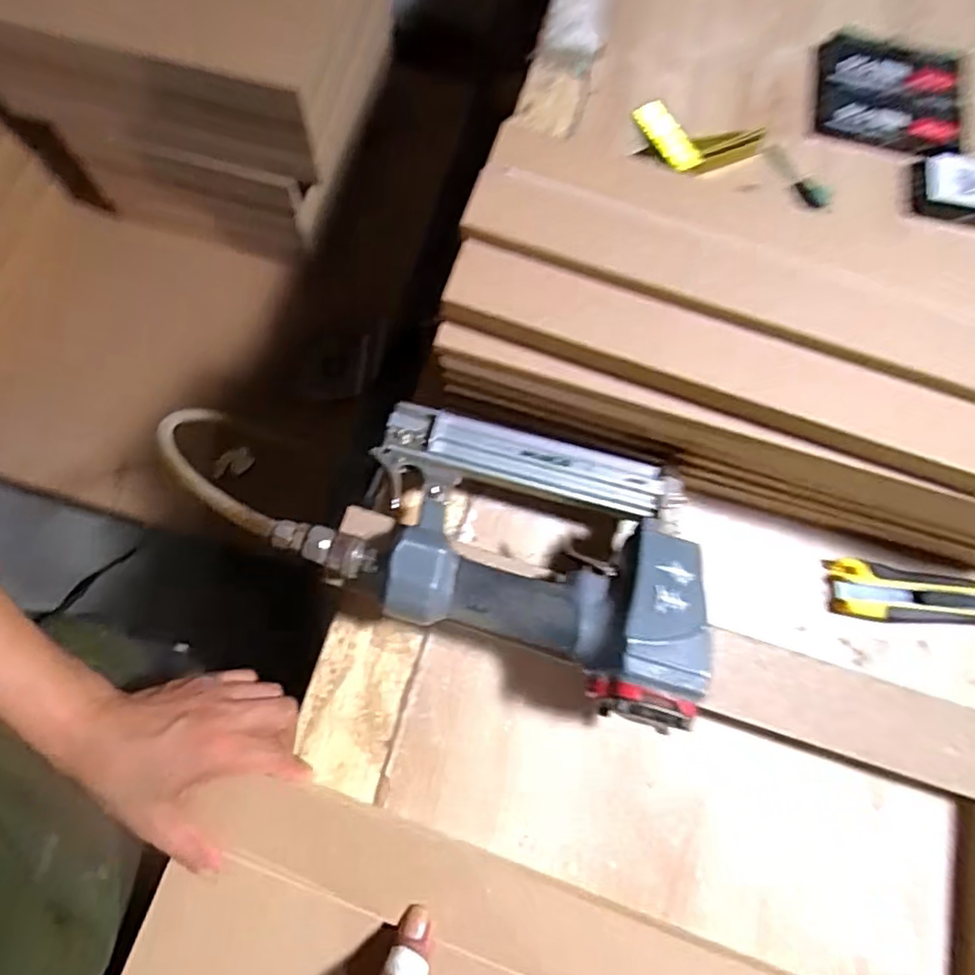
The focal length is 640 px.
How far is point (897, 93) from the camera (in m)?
0.600
